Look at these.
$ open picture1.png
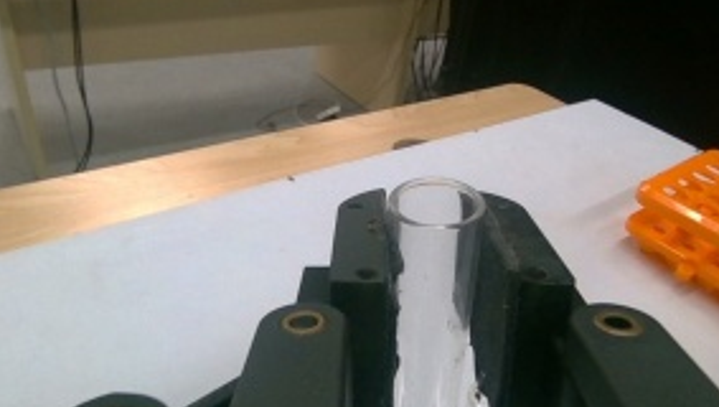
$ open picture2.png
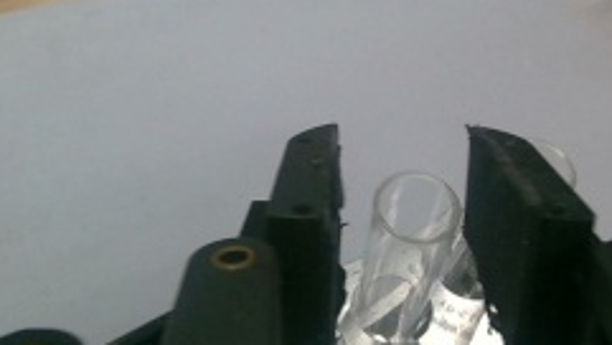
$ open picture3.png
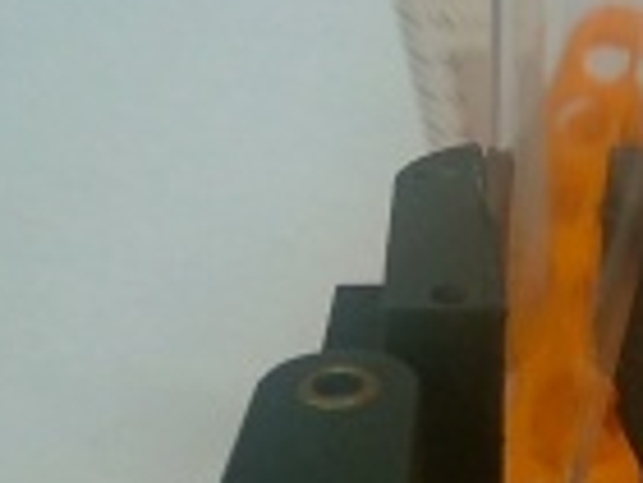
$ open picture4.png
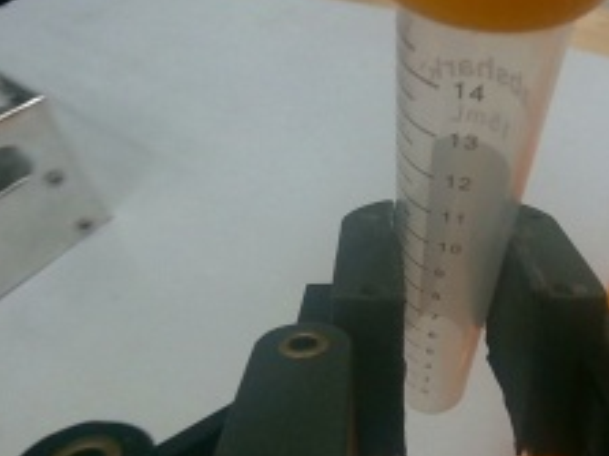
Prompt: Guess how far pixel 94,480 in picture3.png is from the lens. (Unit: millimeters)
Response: 215 mm

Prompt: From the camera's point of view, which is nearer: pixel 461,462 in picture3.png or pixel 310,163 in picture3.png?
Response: Pixel 461,462 in picture3.png

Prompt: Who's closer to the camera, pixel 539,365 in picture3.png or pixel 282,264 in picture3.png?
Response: Pixel 539,365 in picture3.png

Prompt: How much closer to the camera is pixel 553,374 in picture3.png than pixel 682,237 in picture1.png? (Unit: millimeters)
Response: 281 mm

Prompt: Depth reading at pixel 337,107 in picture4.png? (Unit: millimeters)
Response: 363 mm

